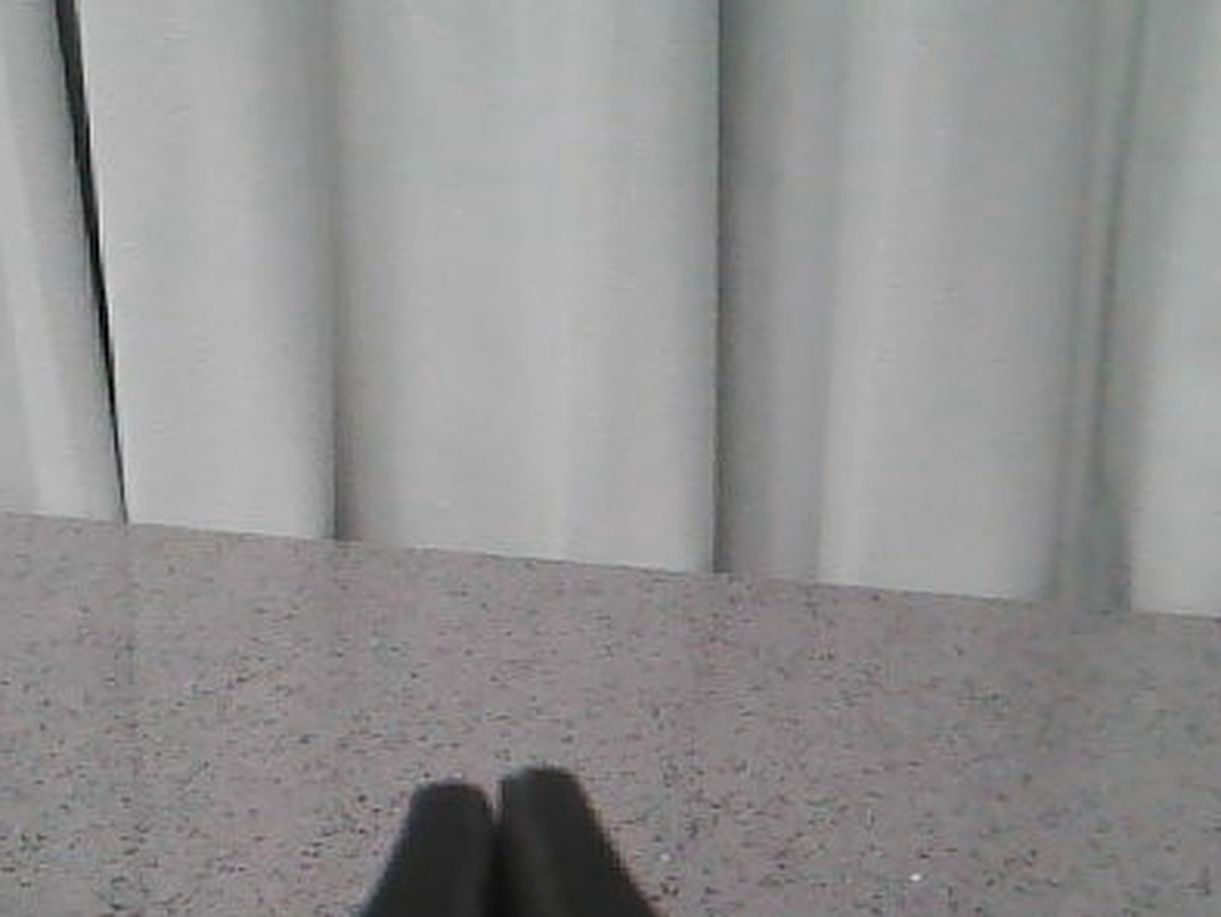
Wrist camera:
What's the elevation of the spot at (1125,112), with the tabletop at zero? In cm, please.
19.1
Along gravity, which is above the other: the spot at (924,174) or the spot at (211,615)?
spot at (924,174)
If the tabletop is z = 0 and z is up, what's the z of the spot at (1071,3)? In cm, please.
23.1
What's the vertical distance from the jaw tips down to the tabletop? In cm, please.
20.1
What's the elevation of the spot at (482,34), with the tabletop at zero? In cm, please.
21.5
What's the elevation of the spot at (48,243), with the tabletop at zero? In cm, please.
12.6
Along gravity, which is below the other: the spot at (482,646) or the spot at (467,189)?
spot at (482,646)
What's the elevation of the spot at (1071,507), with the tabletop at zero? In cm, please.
3.4
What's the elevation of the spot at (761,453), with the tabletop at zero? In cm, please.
4.9
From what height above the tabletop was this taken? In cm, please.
27.4
